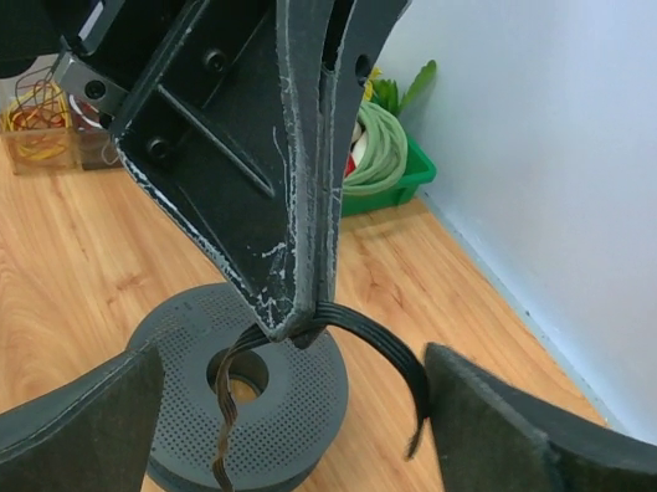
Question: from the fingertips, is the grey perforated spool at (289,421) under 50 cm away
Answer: Yes.

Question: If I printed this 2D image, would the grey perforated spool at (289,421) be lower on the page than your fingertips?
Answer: Yes.

